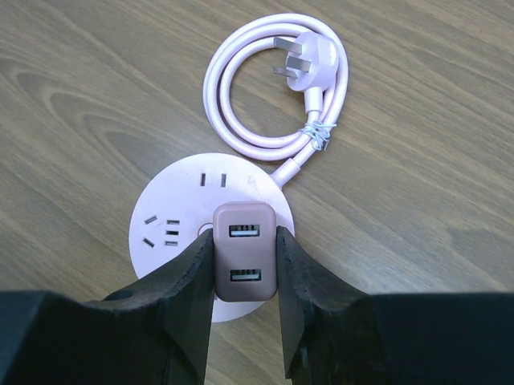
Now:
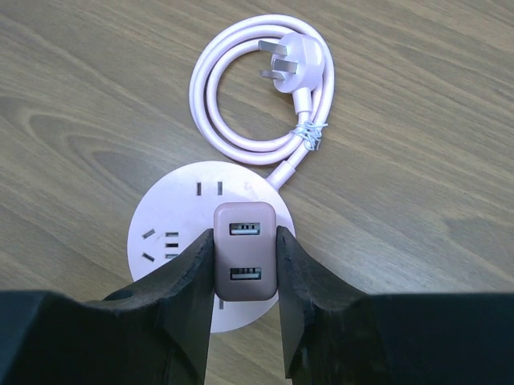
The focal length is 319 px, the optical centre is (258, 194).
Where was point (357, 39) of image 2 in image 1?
[375, 41]
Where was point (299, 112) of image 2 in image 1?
[309, 111]
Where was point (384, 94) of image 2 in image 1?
[397, 97]
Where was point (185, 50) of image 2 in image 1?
[203, 41]
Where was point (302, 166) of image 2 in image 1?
[308, 163]
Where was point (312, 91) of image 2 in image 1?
[323, 91]
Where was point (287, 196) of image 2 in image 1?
[289, 191]
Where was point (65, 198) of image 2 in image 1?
[76, 174]
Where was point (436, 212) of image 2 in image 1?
[440, 221]
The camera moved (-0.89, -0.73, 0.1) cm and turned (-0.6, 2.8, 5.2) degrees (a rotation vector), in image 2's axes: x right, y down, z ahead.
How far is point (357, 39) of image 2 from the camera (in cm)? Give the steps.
Match in image 1: (375, 41)
Lens distortion: small
Corrected for the turn = (375, 41) rotated by (0.6, -2.8, -5.2) degrees = (344, 30)
Parallax in x = 344 - 357 = -13 px
Pixels from centre = 344 - 258 = 86 px
Depth = (focal length × move right - pixels from centre × move ahead) / parallax = (319 × (-0.89) - 86 × 0.1) / (-13) = (-283.91 - 8.6) / (-13) = -292.51 / (-13) = 22.5 cm
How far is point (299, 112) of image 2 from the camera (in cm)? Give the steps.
Match in image 1: (309, 111)
Lens distortion: small
Corrected for the turn = (309, 111) rotated by (0.6, -2.8, -5.2) degrees = (285, 104)
Parallax in x = 285 - 299 = -14 px
Pixels from centre = 285 - 258 = 27 px
Depth = (focal length × move right - pixels from centre × move ahead) / parallax = (319 × (-0.89) - 27 × 0.1) / (-14) = (-283.91 - 2.7) / (-14) = -286.61 / (-14) = 20.5 cm
